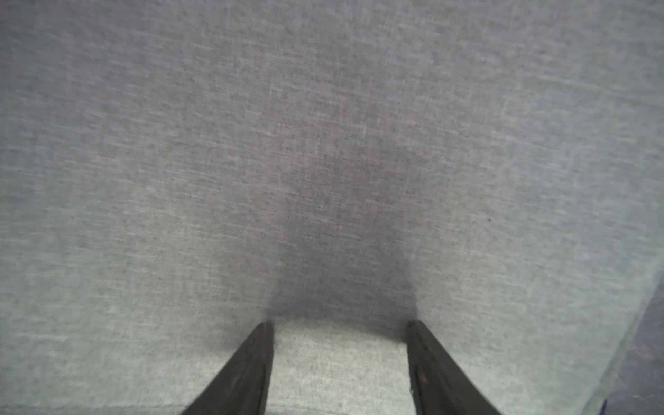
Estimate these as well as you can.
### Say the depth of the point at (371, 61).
3.2 in.

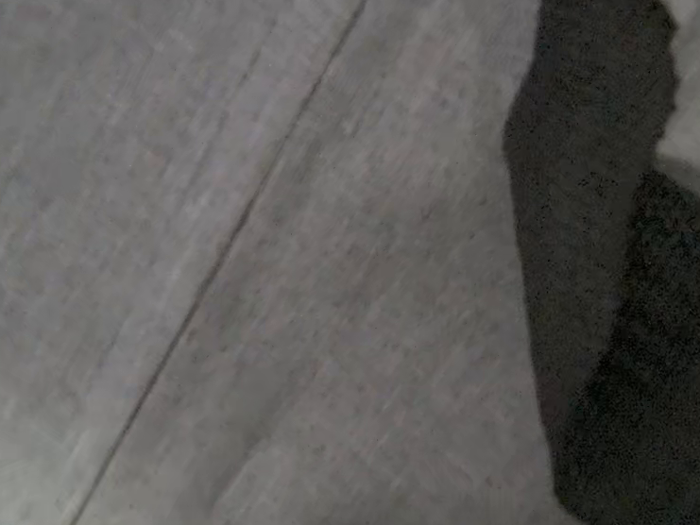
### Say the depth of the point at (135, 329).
4.8 in.

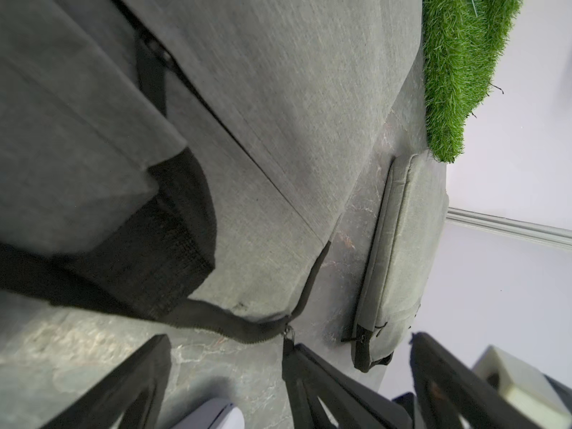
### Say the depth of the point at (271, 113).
4.7 in.

